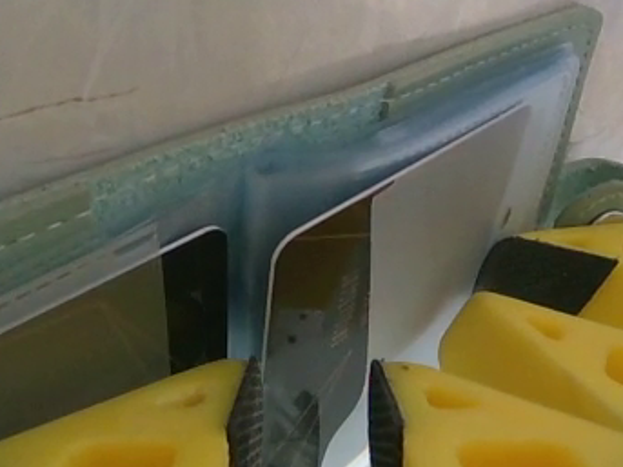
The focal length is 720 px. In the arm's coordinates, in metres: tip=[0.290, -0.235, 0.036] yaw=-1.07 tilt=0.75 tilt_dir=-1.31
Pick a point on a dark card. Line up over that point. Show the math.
Dark card: pixel (195, 280)
Spot straight below the gripper: (273, 355)
Offset right in the picture ≈ -0.008 m
Offset up in the picture ≈ 0.019 m
Picture right, in the arm's axes = (cos(yaw), sin(yaw)) = (cos(-1.07), sin(-1.07)) = (0.480, -0.877)
Picture up, in the arm's axes = (-sin(yaw), cos(yaw)) = (0.877, 0.480)
Move = offset right * picture right + offset up * picture up = -0.008 * (0.480, -0.877) + 0.019 * (0.877, 0.480) = (0.013, 0.016) m
Goal = tip + move = (0.290, -0.235) + (0.013, 0.016) = (0.303, -0.219) m
Distance to move = sqrt(0.013^2 + 0.016^2) = 0.021 m
Lined up before the move (within 0.02 m)? 0.021 >= 0.02, so no
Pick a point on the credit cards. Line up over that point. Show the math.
Credit cards: pixel (440, 217)
Spot straight below the gripper: (273, 355)
Offset right in the picture ≈ 0.038 m
Offset up in the picture ≈ 0.002 m
Picture right, in the arm's axes = (cos(yaw), sin(yaw)) = (cos(-1.07), sin(-1.07)) = (0.480, -0.877)
Picture up, in the arm's axes = (-sin(yaw), cos(yaw)) = (0.877, 0.480)
Move = offset right * picture right + offset up * picture up = 0.038 * (0.480, -0.877) + 0.002 * (0.877, 0.480) = (0.020, -0.032) m
Goal = tip + move = (0.290, -0.235) + (0.020, -0.032) = (0.310, -0.267) m
Distance to move = sqrt(0.020^2 + (-0.032)^2) = 0.038 m
Lined up before the move (within 0.02 m)? 0.038 >= 0.02, so no
